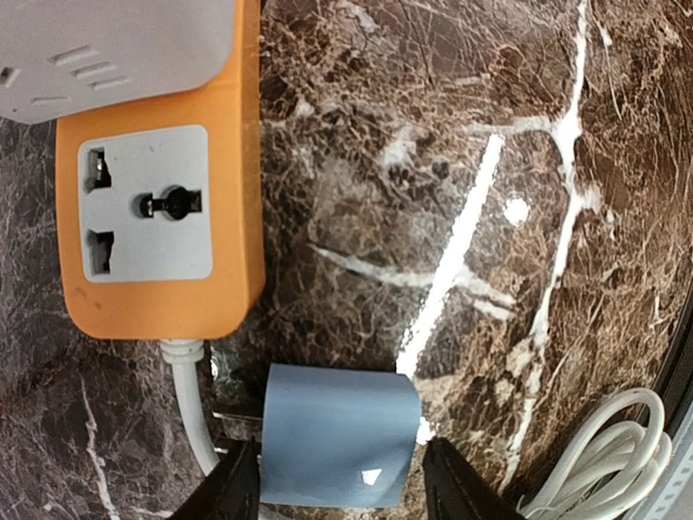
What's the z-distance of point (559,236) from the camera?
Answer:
The estimated depth of point (559,236) from the camera is 11.7 cm.
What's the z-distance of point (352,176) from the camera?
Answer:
The estimated depth of point (352,176) from the camera is 10.8 cm.
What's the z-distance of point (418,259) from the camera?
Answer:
The estimated depth of point (418,259) from the camera is 11.3 cm.
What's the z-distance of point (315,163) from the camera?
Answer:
The estimated depth of point (315,163) from the camera is 10.7 cm.
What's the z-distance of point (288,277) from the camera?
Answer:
The estimated depth of point (288,277) from the camera is 11.0 cm.
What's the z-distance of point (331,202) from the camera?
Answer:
The estimated depth of point (331,202) from the camera is 10.8 cm.
